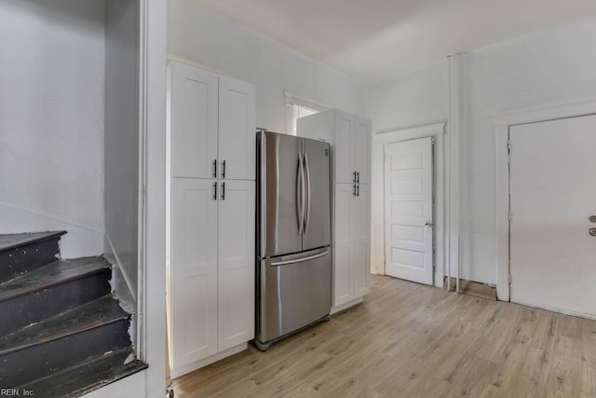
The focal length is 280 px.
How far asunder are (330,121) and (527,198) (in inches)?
99.2

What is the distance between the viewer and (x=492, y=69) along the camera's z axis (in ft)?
11.9

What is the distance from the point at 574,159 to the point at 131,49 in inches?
165

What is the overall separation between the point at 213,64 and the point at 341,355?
296 centimetres

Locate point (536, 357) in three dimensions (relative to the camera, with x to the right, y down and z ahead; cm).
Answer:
(195, 129, 230)

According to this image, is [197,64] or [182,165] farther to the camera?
[197,64]

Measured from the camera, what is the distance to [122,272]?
1.50 metres

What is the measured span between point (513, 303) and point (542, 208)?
1.19 m

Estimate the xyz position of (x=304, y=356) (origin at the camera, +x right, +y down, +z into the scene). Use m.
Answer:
(0.06, 1.30, 2.34)

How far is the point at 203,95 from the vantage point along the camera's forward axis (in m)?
2.13

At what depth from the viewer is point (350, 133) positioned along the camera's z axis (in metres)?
3.28

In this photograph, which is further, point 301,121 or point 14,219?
point 301,121

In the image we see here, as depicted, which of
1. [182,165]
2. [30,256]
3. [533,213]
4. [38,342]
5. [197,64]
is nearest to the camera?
[38,342]

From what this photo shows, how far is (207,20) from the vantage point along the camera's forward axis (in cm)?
277

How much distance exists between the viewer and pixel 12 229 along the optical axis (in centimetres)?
158

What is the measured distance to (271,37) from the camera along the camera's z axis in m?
3.30

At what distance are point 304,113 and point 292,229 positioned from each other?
1.88 meters

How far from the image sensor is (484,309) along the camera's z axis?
3.27 meters

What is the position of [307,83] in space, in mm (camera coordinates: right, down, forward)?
(132, -1560, 3814)

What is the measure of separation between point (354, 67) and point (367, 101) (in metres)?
0.79

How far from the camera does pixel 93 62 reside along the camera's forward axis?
180 cm

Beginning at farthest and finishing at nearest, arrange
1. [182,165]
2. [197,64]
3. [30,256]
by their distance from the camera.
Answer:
1. [197,64]
2. [182,165]
3. [30,256]

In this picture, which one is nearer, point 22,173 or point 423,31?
point 22,173
